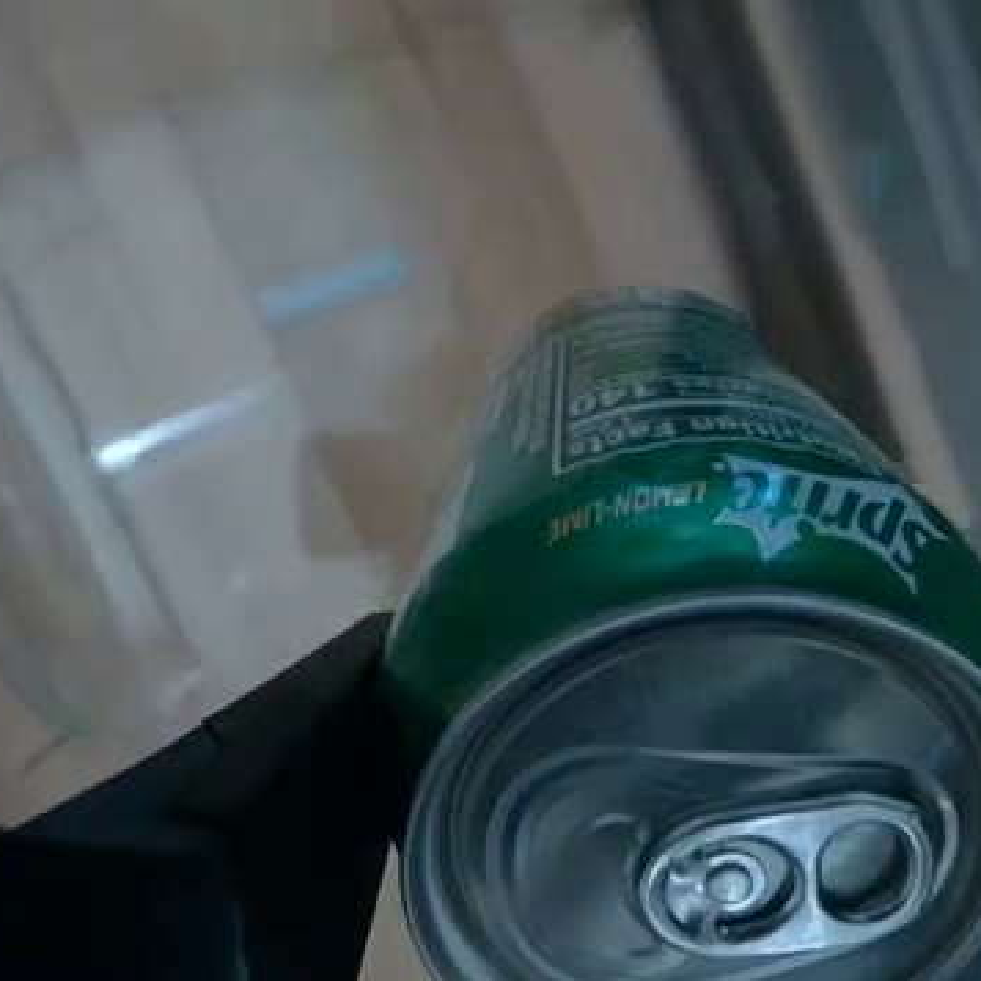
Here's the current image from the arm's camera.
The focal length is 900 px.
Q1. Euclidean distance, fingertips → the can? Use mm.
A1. 40

